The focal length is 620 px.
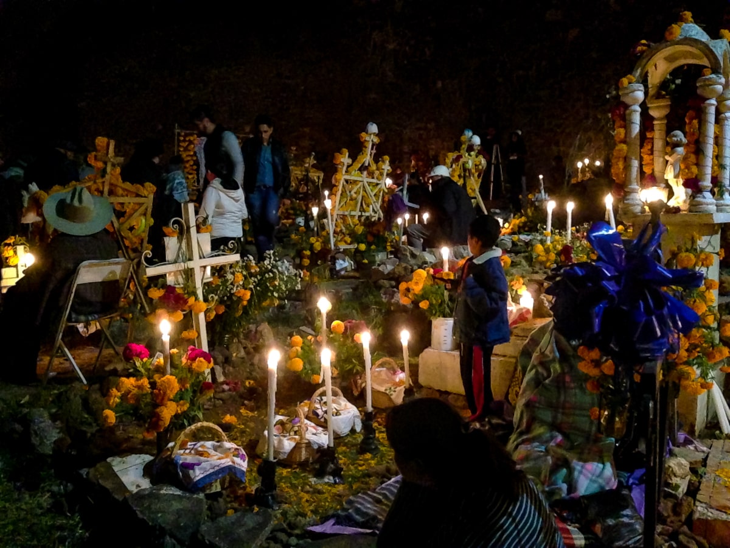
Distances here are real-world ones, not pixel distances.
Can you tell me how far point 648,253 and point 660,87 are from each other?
7.62 feet

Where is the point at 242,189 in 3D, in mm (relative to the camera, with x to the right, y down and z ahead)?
(-1277, -884, 6469)

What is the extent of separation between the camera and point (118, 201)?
471 cm

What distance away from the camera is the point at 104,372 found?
4.68 meters

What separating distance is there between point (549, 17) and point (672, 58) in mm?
11120

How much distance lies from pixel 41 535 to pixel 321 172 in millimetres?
9761

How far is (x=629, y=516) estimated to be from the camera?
2.92 meters

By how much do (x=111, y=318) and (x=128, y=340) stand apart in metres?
0.25

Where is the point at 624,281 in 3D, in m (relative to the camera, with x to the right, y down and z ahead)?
(1.04, 0.03, 2.49)

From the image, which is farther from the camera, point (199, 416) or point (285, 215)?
point (285, 215)

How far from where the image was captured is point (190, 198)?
919cm

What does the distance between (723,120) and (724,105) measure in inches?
3.7

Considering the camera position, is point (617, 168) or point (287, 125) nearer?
point (617, 168)

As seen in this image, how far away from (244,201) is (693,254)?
14.4ft

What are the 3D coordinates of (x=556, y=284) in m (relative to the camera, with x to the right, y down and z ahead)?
(0.89, 0.05, 2.89)

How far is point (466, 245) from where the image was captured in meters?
7.35

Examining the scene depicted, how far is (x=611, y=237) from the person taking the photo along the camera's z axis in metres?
2.70

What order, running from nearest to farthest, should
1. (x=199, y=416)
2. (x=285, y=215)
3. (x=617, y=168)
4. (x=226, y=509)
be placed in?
1. (x=226, y=509)
2. (x=199, y=416)
3. (x=617, y=168)
4. (x=285, y=215)

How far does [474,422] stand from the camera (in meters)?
4.09

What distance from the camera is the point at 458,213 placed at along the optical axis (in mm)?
7137

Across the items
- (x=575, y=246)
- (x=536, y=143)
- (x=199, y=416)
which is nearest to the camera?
(x=199, y=416)

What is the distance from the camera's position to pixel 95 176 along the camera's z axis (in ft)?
15.7
